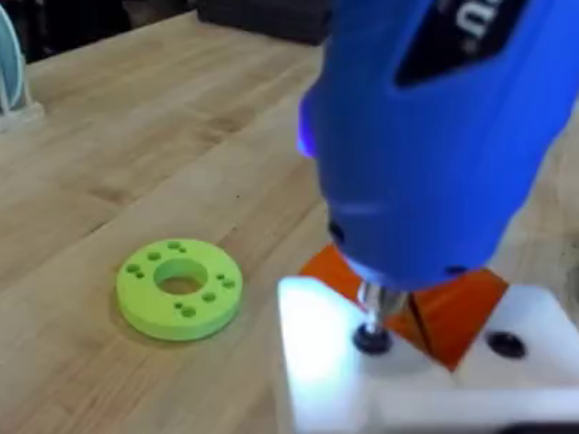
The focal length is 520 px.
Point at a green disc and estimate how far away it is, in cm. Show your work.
Pixel: (173, 316)
Edge pixels: (115, 289), (240, 289)
Size in the image = 240 - 115 = 125 px
Physical size ~ 8.6 cm
Distance = focal length * physical size / size in the image = 520 * 8.6 / 125 = 35.8 cm
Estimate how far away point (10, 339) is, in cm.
33.6
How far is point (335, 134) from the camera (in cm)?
9.1
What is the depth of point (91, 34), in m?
2.304
